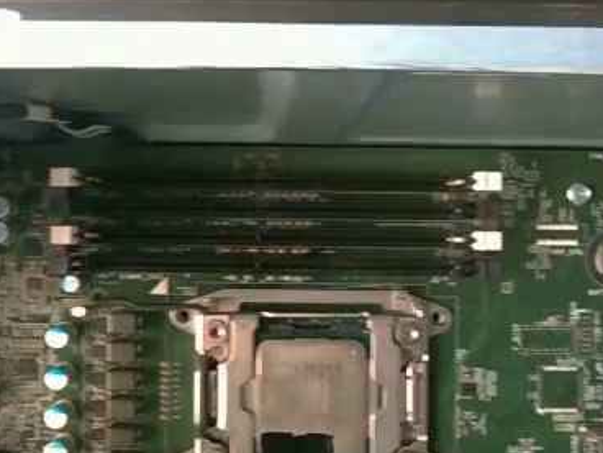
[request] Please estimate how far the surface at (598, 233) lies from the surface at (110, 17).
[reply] approximately 21.2 centimetres
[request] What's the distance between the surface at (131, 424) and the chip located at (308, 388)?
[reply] approximately 6.6 centimetres
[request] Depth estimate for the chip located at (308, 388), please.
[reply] approximately 23.4 centimetres
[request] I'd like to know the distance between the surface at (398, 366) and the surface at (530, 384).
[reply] approximately 5.1 centimetres
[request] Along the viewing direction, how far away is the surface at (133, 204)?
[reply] approximately 23.6 centimetres
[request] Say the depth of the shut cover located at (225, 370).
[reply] approximately 23.2 centimetres
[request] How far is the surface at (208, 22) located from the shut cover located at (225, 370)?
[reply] approximately 16.3 centimetres
